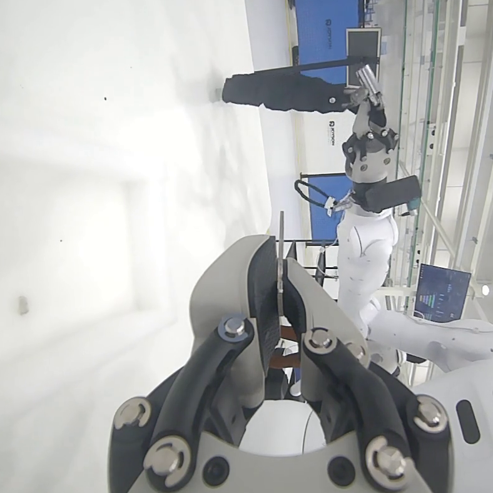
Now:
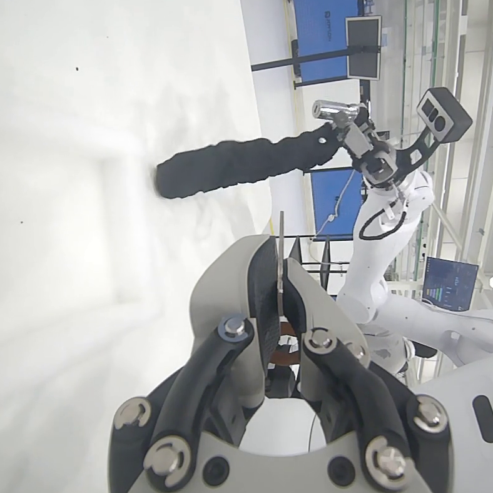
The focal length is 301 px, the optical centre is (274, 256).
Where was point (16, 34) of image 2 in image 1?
[55, 72]
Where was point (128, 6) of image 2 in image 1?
[148, 37]
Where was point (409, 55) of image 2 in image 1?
[408, 64]
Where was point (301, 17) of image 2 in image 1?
[302, 24]
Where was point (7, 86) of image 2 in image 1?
[48, 119]
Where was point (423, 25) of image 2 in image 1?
[422, 36]
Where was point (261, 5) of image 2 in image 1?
[263, 11]
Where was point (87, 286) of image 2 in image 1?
[111, 296]
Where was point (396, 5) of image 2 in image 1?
[397, 15]
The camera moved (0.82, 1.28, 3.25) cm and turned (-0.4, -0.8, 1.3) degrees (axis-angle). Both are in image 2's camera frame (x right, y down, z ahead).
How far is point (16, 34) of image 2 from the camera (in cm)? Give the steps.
Same point in image 1: (55, 72)
Lens distortion: too large to triangulate
Estimated depth ≈ 19.2 cm
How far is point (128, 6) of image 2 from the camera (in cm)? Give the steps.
Same point in image 1: (148, 37)
Lens distortion: too large to triangulate
Estimated depth ≈ 29.9 cm
